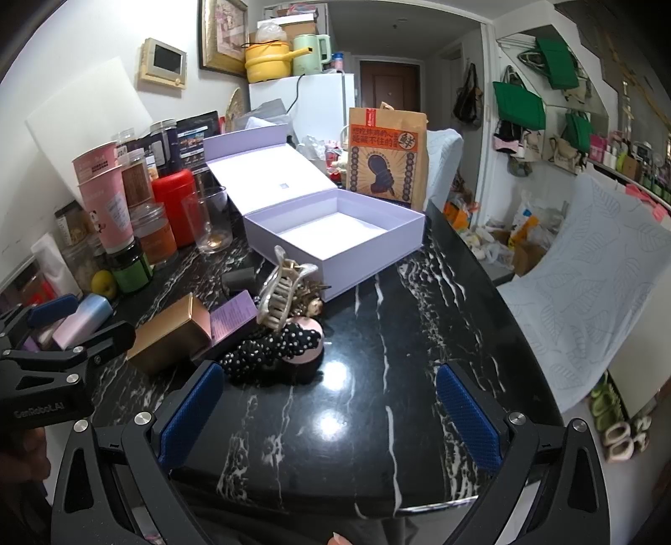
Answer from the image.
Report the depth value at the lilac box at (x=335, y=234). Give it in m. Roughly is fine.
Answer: I'd estimate 0.47 metres.
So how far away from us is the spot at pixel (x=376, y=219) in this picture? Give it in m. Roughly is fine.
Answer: Close to 0.48 metres.
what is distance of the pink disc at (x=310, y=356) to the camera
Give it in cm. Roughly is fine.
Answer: The pink disc at (x=310, y=356) sits about 24 centimetres away.
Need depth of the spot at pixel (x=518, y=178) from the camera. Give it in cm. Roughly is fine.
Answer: The depth is 161 centimetres.
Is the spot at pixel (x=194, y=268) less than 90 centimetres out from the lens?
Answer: Yes
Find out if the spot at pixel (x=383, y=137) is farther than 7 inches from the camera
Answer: Yes
